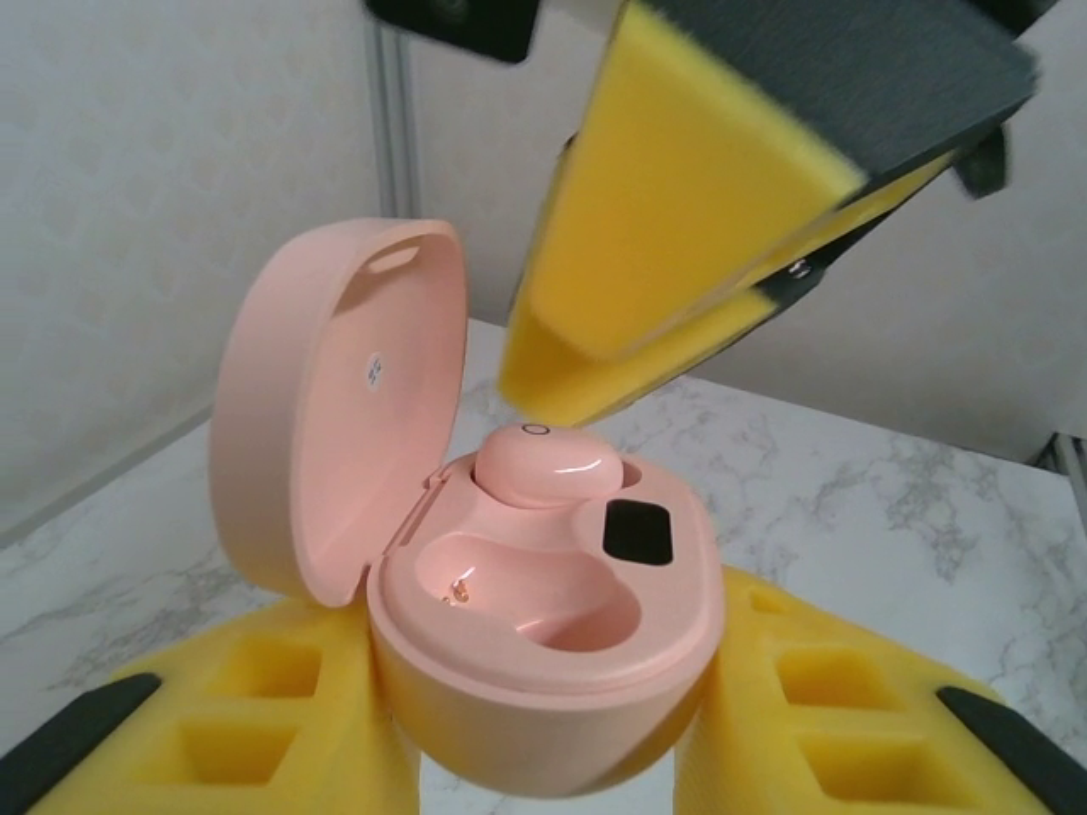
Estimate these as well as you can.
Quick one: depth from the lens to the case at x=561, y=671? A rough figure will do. Approx. 0.06 m.
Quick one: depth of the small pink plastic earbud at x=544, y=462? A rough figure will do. Approx. 0.09 m.
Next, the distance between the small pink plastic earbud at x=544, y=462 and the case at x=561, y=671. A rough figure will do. Approx. 0.04 m.
